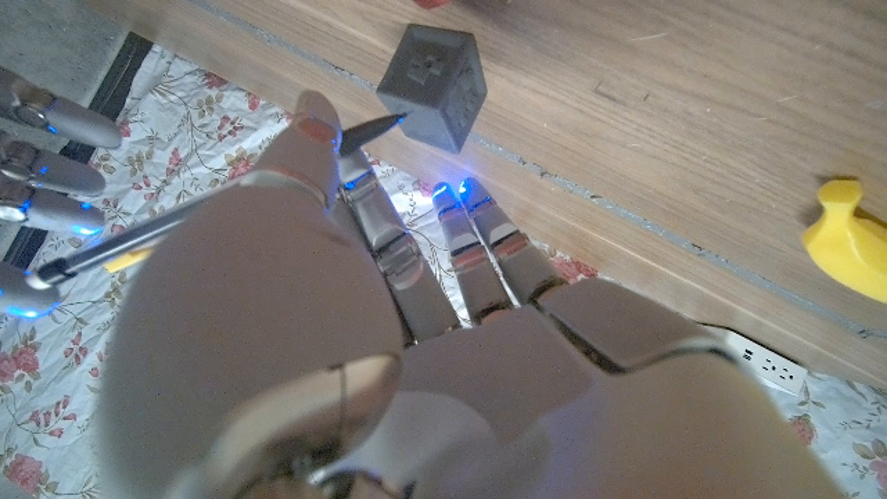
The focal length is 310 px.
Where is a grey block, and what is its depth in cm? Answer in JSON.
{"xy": [433, 88], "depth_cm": 20.7}
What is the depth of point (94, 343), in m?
0.598
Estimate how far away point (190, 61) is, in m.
0.627
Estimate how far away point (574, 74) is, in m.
0.193
